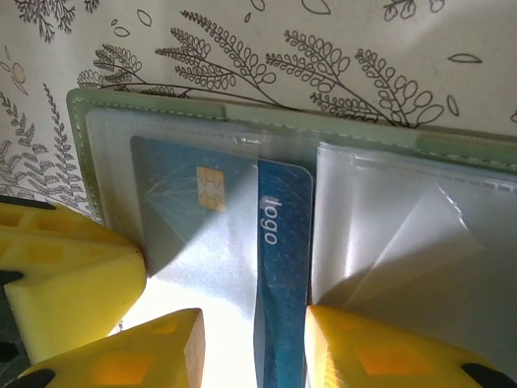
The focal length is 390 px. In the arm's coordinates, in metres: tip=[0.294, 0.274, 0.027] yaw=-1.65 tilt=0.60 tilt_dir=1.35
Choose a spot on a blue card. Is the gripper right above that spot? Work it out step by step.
Blue card: pixel (283, 268)
Going straight down, the gripper lands at: (275, 304)
Offset right in the image: about 0.002 m
Offset up in the image: about 0.012 m
Image right, in the arm's axes = (cos(yaw), sin(yaw)) = (cos(-1.65), sin(-1.65)) = (-0.079, -0.997)
Image up, in the arm's axes = (-sin(yaw), cos(yaw)) = (0.997, -0.079)
Move = offset right * image right + offset up * image up = 0.002 * (-0.079, -0.997) + 0.012 * (0.997, -0.079) = (0.012, -0.003) m
New position = tip + move = (0.294, 0.274) + (0.012, -0.003) = (0.306, 0.271) m
Length of the move = sqrt(0.012^2 + (-0.003)^2) = 0.012 m
Lined up (within 0.02 m)? 0.012 < 0.02, so yes
